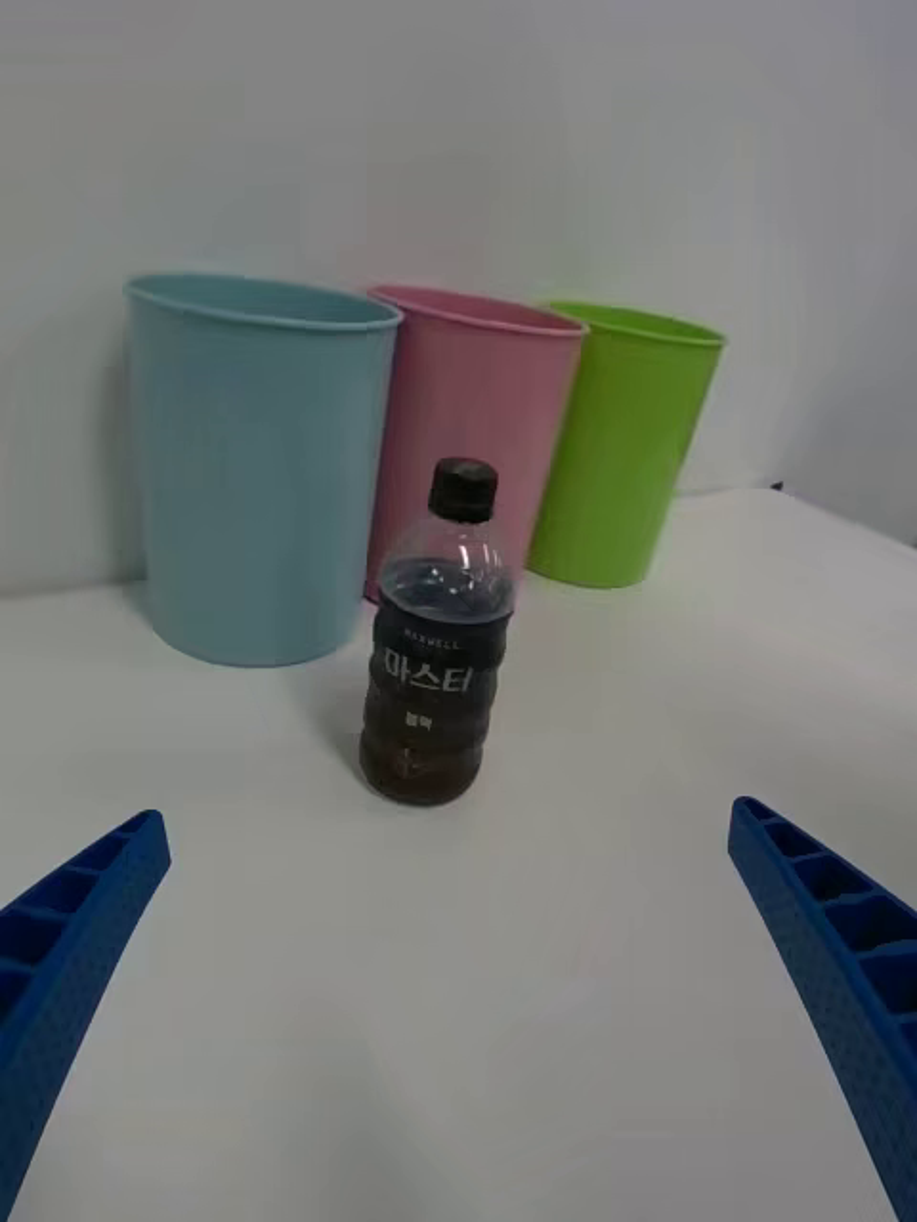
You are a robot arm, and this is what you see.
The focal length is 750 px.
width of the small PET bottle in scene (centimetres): 6.6
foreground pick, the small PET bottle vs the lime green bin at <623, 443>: small PET bottle
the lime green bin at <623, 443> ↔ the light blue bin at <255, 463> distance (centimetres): 32.1
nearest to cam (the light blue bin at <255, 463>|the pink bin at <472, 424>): light blue bin
